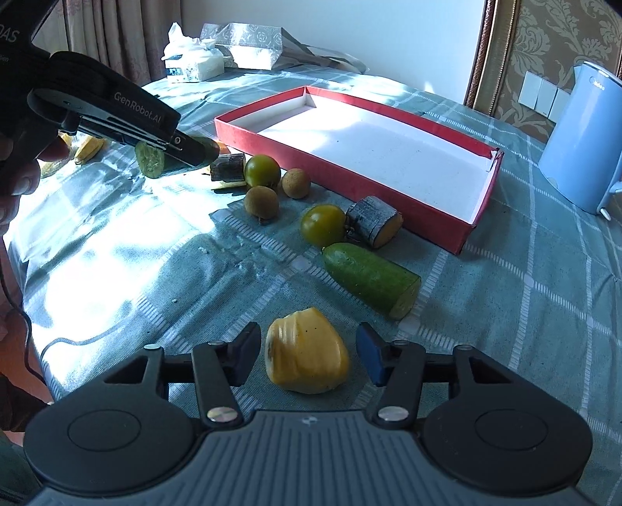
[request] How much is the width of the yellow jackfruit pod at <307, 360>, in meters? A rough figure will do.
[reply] Width-wise, the yellow jackfruit pod at <307, 360> comes in at 0.04 meters.
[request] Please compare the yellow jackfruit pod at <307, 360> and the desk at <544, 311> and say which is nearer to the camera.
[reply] Of the desk at <544, 311> and the yellow jackfruit pod at <307, 360>, the one nearer the lens is the yellow jackfruit pod.
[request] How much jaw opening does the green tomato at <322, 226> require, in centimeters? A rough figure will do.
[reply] The real width of the green tomato at <322, 226> is roughly 3 centimeters.
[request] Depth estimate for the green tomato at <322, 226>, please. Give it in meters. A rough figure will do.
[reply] In this image, the depth of the green tomato at <322, 226> is roughly 0.21 meters.
